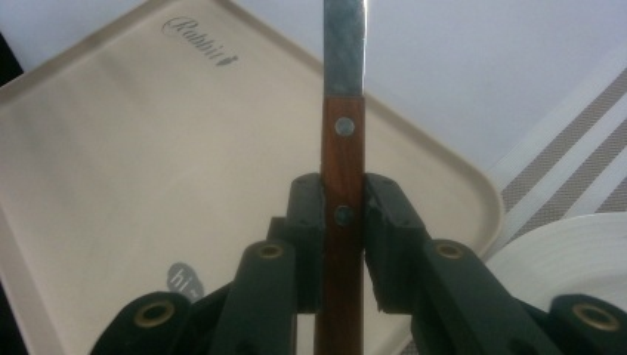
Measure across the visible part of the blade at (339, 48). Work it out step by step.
Actual span ~ 1.1 cm
Endpoints: (324, 48), (364, 48)
Apparent span = 364 - 324 = 40 px
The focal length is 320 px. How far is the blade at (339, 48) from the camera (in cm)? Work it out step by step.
Depth = focal length * actual span / apparent span = 320 * 1.1 / 40 = 8.8 cm
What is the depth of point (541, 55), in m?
0.26
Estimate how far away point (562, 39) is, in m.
0.26
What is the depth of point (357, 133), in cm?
8.6
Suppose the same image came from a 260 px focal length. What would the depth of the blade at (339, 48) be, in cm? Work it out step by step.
Depth = focal length * actual span / apparent span = 260 * 1.1 / 40 = 7.2 cm
